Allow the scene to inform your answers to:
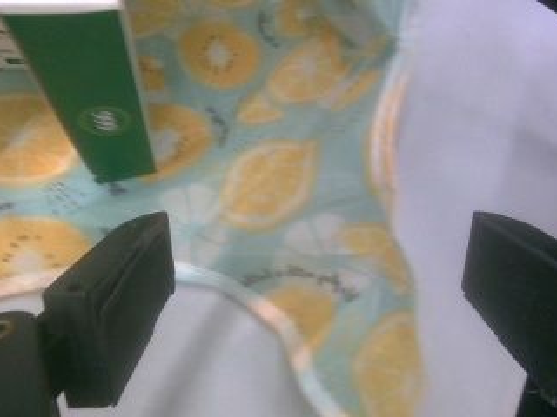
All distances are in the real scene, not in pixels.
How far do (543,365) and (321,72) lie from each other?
183 mm

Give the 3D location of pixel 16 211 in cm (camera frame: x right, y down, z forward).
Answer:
(-11.1, 0.1, 16.0)

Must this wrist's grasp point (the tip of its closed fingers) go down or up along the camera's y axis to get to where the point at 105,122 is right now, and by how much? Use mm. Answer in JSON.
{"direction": "up", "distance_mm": 39}

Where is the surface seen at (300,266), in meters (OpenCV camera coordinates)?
(0.010, 0.027, 0.172)

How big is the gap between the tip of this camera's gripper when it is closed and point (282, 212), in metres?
0.069

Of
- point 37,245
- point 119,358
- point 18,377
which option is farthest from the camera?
point 37,245

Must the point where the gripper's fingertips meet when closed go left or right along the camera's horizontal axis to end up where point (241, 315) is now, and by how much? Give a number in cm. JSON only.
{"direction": "left", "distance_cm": 2.7}

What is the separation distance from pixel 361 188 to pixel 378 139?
0.033 meters

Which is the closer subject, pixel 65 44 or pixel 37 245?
pixel 65 44

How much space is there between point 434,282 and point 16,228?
0.190 meters

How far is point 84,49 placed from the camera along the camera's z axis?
0.109 metres

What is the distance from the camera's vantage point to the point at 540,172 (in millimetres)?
223

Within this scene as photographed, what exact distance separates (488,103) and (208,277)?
203 millimetres

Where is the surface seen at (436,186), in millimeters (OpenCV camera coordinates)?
(86, -12, 206)

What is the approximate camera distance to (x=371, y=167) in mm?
200

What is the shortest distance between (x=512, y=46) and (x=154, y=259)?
0.943 feet

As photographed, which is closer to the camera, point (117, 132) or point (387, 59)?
point (117, 132)

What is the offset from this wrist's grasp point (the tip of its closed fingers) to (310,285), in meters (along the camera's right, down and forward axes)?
(0.004, 0.027, 0.056)

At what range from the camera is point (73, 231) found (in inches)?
6.34

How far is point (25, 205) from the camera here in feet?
0.529

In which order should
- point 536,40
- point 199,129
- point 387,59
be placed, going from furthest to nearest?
point 536,40 > point 387,59 > point 199,129

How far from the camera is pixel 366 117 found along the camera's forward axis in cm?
21.1

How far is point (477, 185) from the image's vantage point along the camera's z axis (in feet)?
0.696

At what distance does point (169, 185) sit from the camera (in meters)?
0.177

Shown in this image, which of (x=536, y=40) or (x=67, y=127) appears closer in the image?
(x=67, y=127)

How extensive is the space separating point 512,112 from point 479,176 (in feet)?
0.195

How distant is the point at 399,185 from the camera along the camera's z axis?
20.1cm
